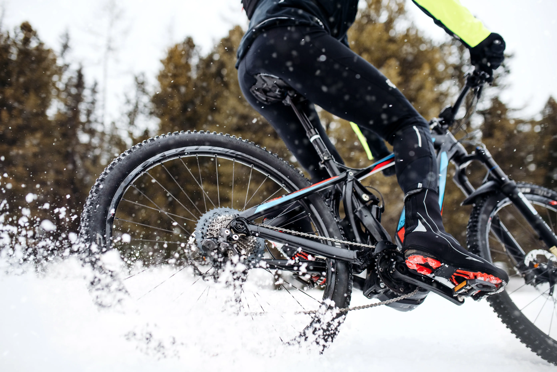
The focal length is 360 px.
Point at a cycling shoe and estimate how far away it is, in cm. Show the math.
Location: (444, 250)
Opposite edges: (405, 197), (486, 294)
Size in pixels = sqrt((486 - 405)^2 + (294 - 197)^2) = 126 px
Actual size ≈ 28.2 cm
Depth = focal length * actual size / size in pixels = 360 * 28.2 / 126 = 80.6 cm
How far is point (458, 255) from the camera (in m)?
0.778
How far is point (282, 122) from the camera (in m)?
1.008
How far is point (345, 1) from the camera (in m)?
0.909
